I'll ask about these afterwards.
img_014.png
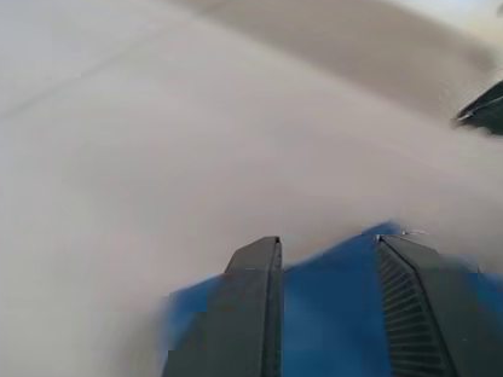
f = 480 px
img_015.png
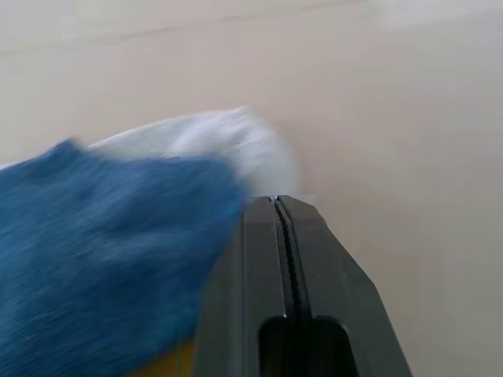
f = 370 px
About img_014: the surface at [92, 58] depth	316 millimeters
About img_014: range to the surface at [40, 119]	265 millimeters
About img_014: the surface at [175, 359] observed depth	62 millimeters
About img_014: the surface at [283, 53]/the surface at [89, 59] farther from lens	the surface at [283, 53]
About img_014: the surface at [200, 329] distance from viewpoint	66 millimeters
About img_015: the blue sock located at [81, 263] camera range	88 millimeters
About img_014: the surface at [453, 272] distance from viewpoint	72 millimeters
